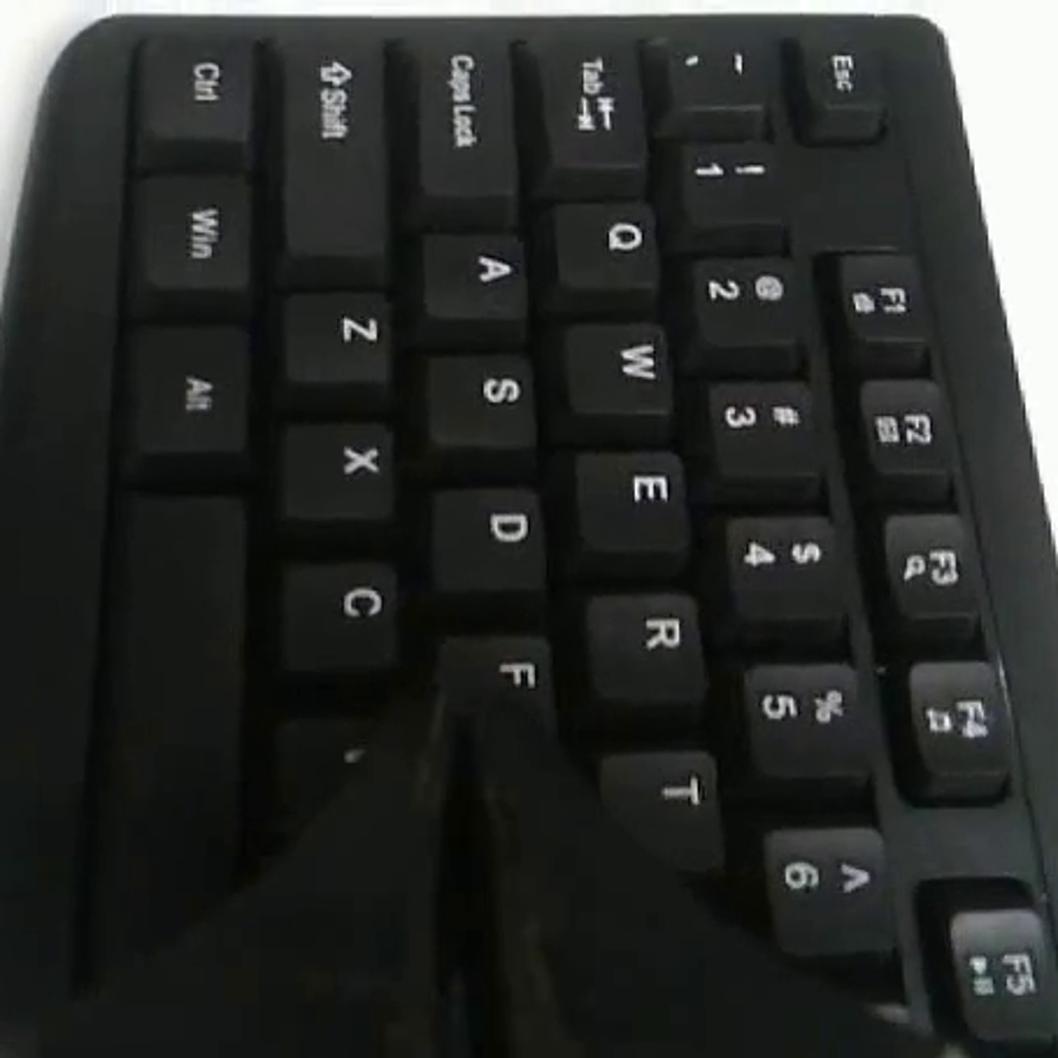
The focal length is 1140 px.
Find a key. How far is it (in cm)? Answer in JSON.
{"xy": [336, 168], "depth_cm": 16.3}
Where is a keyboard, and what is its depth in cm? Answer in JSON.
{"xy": [547, 361], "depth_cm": 15.7}
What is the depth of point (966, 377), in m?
0.160
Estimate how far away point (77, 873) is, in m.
0.134
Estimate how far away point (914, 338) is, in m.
0.158
